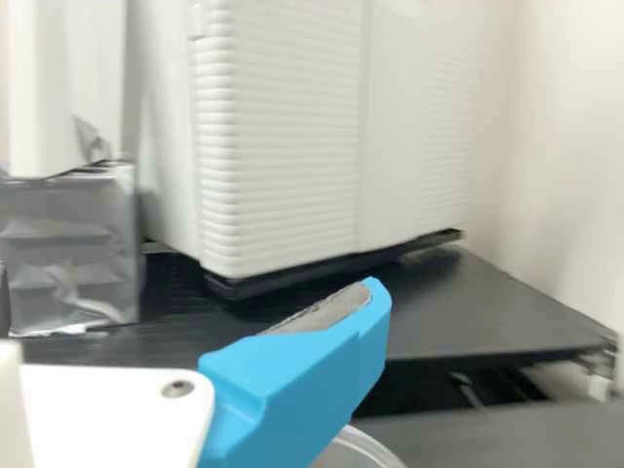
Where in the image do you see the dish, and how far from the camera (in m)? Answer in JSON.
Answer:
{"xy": [369, 445], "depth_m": 0.181}

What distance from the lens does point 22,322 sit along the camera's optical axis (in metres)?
0.304

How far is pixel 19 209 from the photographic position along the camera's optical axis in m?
0.287

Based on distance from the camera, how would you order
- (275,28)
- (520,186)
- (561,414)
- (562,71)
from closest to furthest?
(561,414) < (275,28) < (562,71) < (520,186)

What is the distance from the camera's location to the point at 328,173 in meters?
0.336

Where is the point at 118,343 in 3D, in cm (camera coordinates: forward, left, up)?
(29.6, 13.6, -7.6)

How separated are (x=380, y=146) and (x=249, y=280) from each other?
0.161 metres

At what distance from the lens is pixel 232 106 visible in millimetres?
280

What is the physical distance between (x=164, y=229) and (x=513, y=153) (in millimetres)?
374

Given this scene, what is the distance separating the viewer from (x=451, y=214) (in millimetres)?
456

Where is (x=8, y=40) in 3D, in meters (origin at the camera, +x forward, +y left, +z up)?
(0.275, 0.198, 0.125)

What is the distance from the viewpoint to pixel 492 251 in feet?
1.671

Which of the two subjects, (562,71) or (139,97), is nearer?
(139,97)

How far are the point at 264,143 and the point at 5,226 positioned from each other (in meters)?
0.182

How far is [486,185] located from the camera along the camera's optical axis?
0.518 meters

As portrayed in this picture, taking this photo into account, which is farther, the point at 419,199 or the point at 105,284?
the point at 419,199

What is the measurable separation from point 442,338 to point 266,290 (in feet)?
0.437

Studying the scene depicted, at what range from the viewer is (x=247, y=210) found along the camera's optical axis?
298 millimetres
